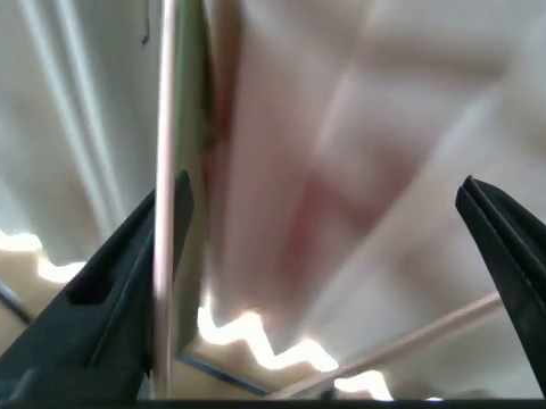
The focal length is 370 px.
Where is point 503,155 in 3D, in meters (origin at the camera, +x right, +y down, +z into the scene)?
(0.227, -0.049, 0.346)

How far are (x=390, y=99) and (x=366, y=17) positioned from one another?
7.5 centimetres

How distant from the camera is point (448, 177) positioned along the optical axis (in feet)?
1.255

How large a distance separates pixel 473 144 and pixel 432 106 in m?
0.066

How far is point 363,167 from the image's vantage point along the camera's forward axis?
39.5cm

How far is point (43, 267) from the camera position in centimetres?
96.9

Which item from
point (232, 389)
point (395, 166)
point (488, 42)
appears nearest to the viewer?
point (488, 42)

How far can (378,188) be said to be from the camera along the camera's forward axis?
1.369 feet

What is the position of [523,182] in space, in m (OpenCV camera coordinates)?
(0.261, -0.023, 0.365)

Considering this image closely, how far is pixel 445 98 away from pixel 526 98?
66 millimetres

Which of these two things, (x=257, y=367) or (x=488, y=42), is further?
(x=257, y=367)

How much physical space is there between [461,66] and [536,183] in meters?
0.173

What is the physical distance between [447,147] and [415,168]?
41 mm

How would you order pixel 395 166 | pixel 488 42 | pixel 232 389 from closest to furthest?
pixel 488 42
pixel 395 166
pixel 232 389

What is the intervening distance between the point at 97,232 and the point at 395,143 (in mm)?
579

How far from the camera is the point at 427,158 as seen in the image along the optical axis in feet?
1.209

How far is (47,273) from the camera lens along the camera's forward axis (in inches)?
38.23

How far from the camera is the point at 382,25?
10.76 inches

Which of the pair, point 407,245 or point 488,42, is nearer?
point 488,42

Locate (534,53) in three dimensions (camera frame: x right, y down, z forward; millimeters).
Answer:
(198, -115, 265)

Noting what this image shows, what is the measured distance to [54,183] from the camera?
1.954 feet

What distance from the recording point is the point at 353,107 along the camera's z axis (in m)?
0.338

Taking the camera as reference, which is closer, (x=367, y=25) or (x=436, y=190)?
(x=367, y=25)
